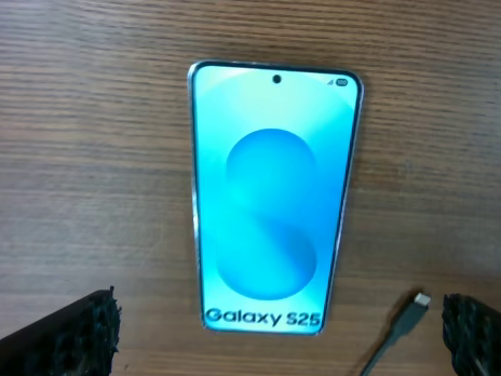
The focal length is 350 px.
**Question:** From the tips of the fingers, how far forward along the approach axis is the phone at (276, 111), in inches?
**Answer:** That'd be 2.9 in.

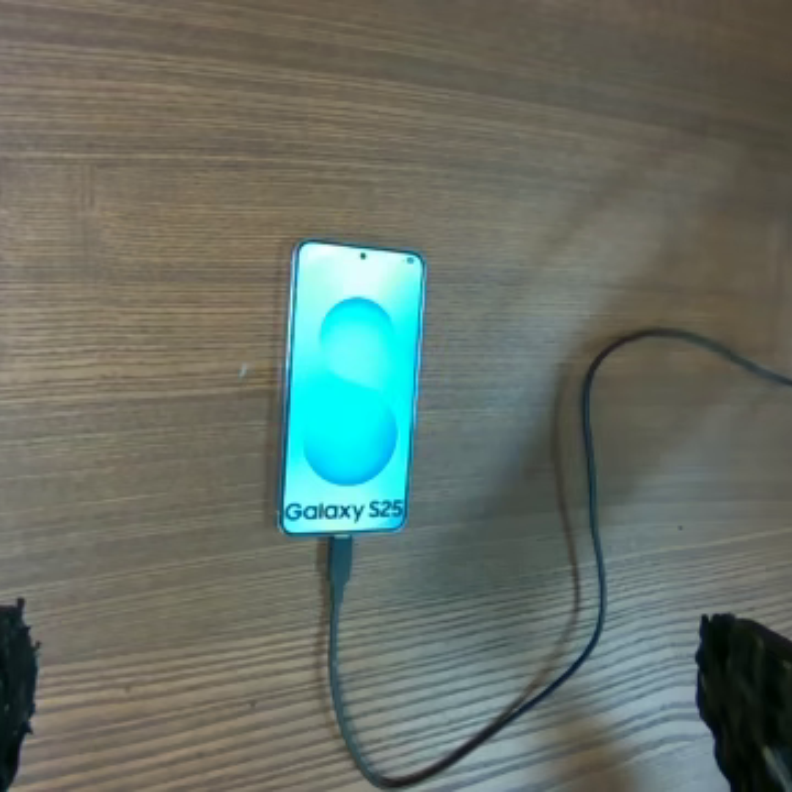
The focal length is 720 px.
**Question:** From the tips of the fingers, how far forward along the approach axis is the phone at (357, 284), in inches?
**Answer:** That'd be 10.7 in.

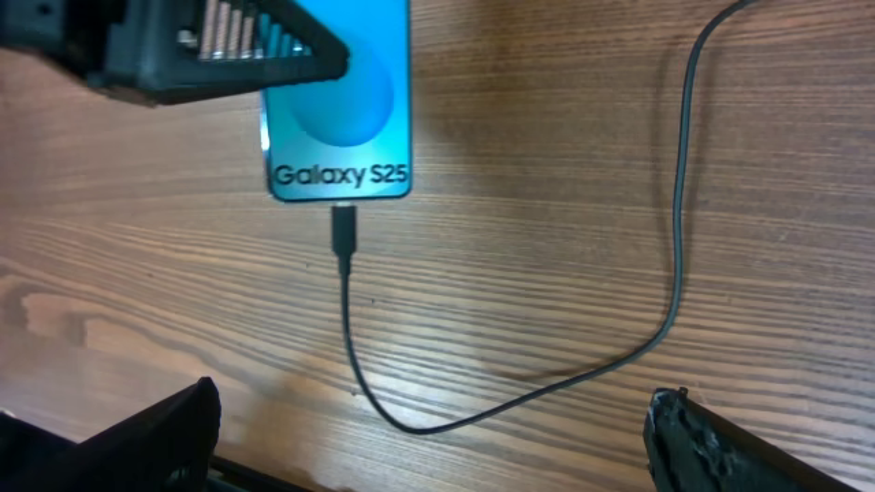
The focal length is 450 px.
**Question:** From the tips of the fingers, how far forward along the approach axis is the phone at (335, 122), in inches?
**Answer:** That'd be 5.5 in.

